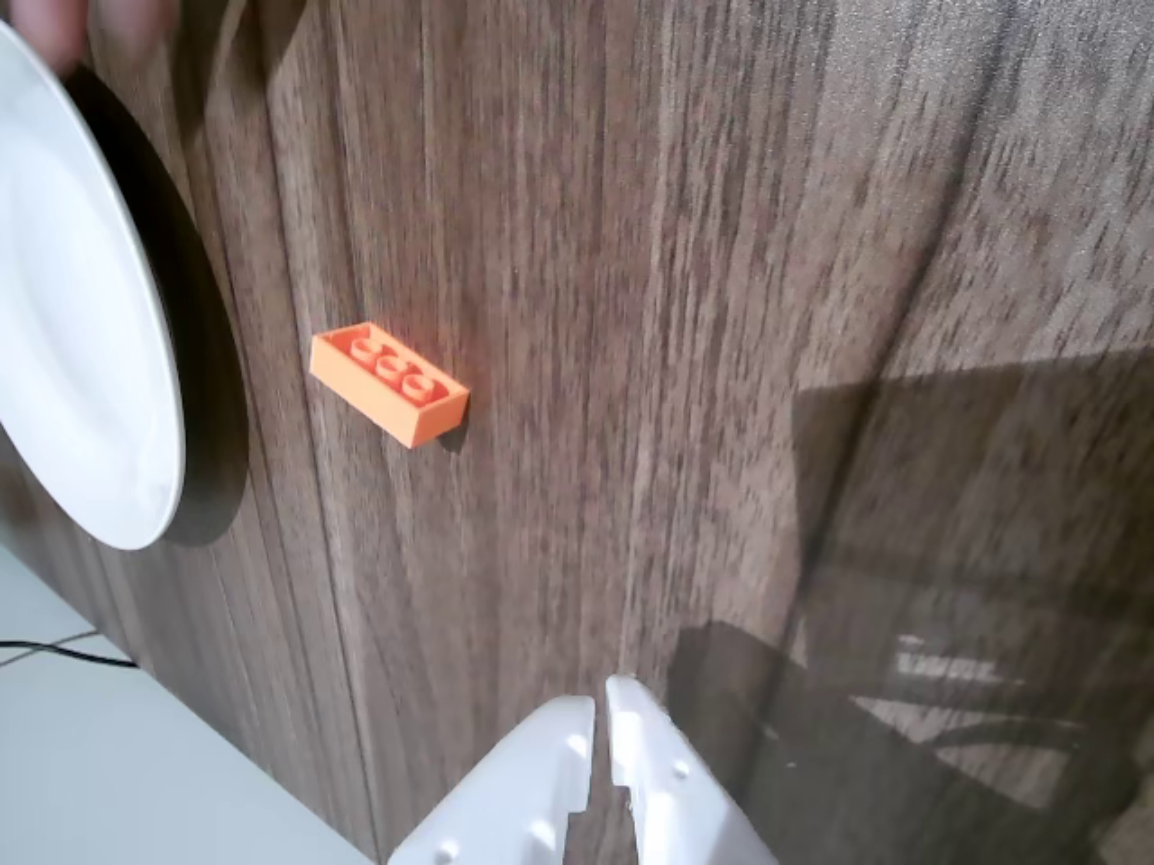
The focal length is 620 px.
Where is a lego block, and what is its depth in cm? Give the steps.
Position in the image: (363, 361)
Opposite edges: (320, 334), (452, 428)
Span in the image = sqrt((452 - 320)**2 + (428 - 334)**2) = 162 px
Real span ~ 3.9 cm
Distance from the camera = focal length * real span / span in the image = 620 * 3.9 / 162 = 14.9 cm
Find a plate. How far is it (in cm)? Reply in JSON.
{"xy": [91, 386], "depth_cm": 25.9}
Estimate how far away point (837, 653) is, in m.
0.119
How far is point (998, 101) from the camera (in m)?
0.079
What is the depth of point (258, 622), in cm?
27.3
